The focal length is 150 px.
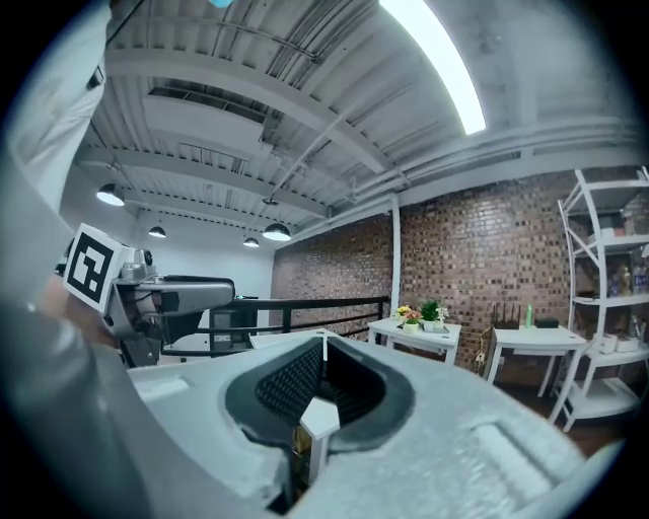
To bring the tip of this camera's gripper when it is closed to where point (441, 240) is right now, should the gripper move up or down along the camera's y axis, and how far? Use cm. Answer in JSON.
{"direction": "up", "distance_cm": 30.6}

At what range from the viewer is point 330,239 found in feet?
11.390

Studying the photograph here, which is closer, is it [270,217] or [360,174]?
[360,174]

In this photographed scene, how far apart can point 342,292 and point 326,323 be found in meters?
1.514

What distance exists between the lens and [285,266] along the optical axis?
5233mm

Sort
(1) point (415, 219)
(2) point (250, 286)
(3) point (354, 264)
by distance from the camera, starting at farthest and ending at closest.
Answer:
(2) point (250, 286) → (3) point (354, 264) → (1) point (415, 219)

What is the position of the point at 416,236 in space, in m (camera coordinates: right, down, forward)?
(1.223, -0.336, 1.968)

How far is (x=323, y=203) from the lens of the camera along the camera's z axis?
11.209ft

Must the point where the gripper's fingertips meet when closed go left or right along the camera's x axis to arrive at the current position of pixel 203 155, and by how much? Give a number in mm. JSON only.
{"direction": "left", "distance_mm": 2002}

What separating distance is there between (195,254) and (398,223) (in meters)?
5.996

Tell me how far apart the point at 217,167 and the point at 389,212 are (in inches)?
120.45

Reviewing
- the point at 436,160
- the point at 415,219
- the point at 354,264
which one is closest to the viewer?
the point at 436,160

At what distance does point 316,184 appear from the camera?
273.5cm

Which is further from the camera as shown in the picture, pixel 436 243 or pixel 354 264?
pixel 354 264

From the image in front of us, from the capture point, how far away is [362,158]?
5.538 feet

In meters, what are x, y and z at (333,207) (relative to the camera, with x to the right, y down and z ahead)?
(0.102, -1.291, 3.590)

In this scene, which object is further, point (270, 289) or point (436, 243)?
point (270, 289)

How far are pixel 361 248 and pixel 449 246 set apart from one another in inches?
56.82

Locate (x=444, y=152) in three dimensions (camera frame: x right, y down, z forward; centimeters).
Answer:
(124.6, -116.6, 121.1)

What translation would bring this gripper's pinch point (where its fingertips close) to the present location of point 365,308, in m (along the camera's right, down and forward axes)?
(0.624, 0.758, 2.377)

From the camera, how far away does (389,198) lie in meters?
2.176

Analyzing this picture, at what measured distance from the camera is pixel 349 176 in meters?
2.429

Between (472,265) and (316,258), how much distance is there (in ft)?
10.110

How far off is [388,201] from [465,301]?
6.048 feet

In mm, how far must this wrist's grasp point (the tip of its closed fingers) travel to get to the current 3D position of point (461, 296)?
2051

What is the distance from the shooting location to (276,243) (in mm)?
6075

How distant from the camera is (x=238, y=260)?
524.1cm
